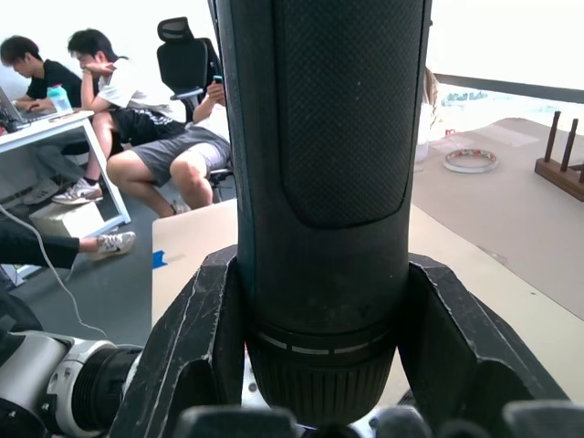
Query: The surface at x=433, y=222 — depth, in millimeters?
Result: 497 millimeters
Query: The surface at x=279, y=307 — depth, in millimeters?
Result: 73 millimeters
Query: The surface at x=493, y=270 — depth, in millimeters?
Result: 396 millimeters
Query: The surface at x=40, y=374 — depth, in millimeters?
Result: 263 millimeters
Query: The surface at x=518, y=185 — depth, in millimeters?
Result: 551 millimeters
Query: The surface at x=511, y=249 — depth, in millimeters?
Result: 423 millimeters
